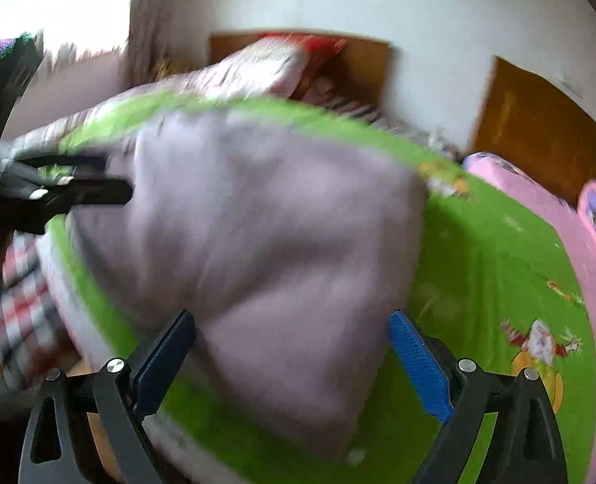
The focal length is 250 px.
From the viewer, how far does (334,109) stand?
122.5 cm

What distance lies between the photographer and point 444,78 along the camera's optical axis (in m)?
1.070

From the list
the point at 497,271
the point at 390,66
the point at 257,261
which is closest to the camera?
the point at 257,261

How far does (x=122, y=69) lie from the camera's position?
4.489 feet

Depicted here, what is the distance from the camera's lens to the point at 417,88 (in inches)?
47.37

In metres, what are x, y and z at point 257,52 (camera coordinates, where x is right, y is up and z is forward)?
(-0.228, 1.104, 1.168)

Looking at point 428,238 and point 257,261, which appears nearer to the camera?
point 257,261

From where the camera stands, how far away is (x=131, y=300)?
4.96 inches

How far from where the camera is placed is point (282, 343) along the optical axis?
109mm

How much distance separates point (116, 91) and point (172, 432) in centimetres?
247.1

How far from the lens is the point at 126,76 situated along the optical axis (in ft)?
4.633

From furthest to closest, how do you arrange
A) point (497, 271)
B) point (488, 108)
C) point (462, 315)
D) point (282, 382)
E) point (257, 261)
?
point (488, 108) > point (497, 271) > point (462, 315) > point (257, 261) > point (282, 382)

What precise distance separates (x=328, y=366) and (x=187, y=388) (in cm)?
8.4

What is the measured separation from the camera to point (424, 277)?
0.688ft

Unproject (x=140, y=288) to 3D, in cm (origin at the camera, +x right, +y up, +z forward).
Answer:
(-9.1, -2.6, 12.5)

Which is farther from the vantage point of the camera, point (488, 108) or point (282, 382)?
point (488, 108)

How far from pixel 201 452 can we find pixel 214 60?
237.2cm

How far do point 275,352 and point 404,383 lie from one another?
96 millimetres

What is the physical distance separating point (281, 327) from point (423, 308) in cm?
13.5

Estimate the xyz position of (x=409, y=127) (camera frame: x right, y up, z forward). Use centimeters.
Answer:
(66.3, 67.6, 129.9)

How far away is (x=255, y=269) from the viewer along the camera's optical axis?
0.127 meters

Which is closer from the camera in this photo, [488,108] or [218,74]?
[488,108]

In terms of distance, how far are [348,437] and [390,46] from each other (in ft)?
5.615
